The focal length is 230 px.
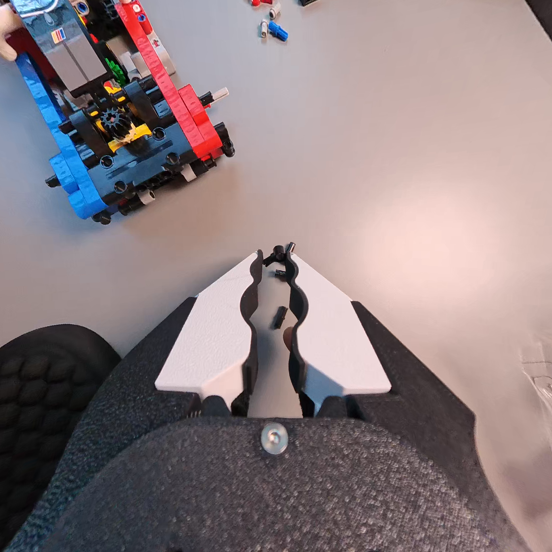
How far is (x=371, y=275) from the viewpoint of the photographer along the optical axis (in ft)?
0.557

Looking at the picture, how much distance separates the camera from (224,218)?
17.3 cm

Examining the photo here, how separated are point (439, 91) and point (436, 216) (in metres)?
0.097

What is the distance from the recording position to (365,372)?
0.221ft

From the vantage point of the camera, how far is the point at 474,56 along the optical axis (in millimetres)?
177

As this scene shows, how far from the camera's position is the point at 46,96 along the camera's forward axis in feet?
0.426

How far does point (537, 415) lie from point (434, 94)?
245mm

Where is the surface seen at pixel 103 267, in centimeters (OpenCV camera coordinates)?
(-12.8, -0.6, 17.2)

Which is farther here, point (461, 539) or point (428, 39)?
point (428, 39)

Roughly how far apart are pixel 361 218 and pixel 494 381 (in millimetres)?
150

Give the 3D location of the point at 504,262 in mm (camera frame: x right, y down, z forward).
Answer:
(166, -10, 169)

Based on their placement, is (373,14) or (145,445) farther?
(373,14)

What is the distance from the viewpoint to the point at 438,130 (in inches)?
6.89

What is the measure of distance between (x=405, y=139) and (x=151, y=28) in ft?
0.663

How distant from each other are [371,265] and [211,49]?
0.679ft

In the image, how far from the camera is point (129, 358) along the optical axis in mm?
71

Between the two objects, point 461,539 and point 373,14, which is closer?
point 461,539

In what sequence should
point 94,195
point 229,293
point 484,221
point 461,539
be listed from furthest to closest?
point 484,221 > point 94,195 > point 229,293 > point 461,539

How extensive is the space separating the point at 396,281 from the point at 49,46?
0.772ft

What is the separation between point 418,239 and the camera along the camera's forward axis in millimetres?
171

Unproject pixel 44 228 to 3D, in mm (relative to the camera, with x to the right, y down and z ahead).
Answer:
(-173, -35, 173)

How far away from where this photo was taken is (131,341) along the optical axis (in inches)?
6.64

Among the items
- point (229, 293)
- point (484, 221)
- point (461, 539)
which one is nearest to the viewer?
point (461, 539)
